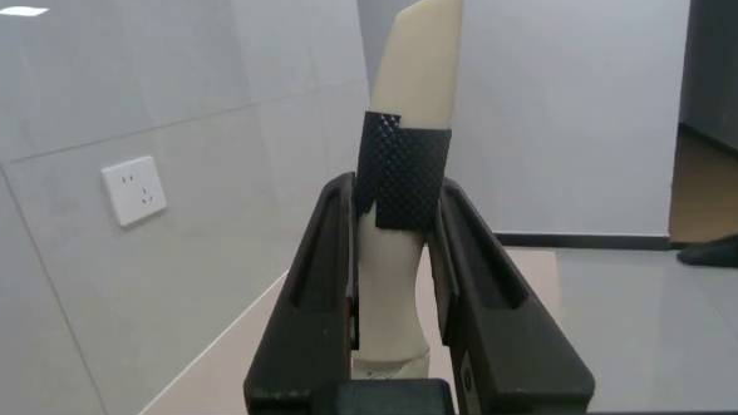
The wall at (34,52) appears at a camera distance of 16.8 inches.
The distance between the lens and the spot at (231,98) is 29.3 inches.
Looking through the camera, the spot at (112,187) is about 21.2 inches away.
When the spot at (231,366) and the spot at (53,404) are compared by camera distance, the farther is the spot at (231,366).
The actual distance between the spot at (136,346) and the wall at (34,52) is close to 15.8 inches.
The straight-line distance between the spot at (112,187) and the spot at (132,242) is 3.3 inches.
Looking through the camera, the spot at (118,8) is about 20.3 inches away.
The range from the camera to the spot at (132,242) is 22.6 inches.
